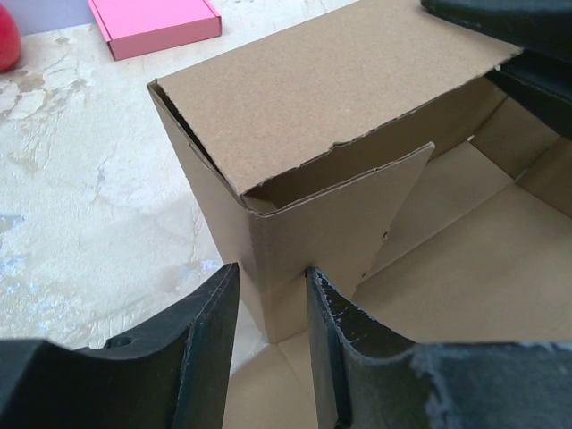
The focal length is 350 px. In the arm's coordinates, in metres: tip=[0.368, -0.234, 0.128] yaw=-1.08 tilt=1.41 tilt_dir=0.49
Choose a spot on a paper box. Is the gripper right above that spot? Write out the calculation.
Paper box: pixel (138, 27)
Spot straight below the gripper: (272, 274)
Error right in the image ≈ -0.155 m
Error up in the image ≈ 0.320 m
Image right, in the arm's axes = (cos(yaw), sin(yaw)) = (cos(-1.08), sin(-1.08)) = (0.471, -0.882)
Image up, in the arm's axes = (-sin(yaw), cos(yaw)) = (0.882, 0.471)
Move = error right × image right + error up × image up = -0.155 × (0.471, -0.882) + 0.320 × (0.882, 0.471) = (0.209, 0.287) m
Goal = tip + move = (0.368, -0.234) + (0.209, 0.287) = (0.577, 0.053) m
Length of the move = √(0.209² + 0.287²) = 0.355 m
Lined up (within 0.02 m)? 0.355 ≥ 0.02, so no
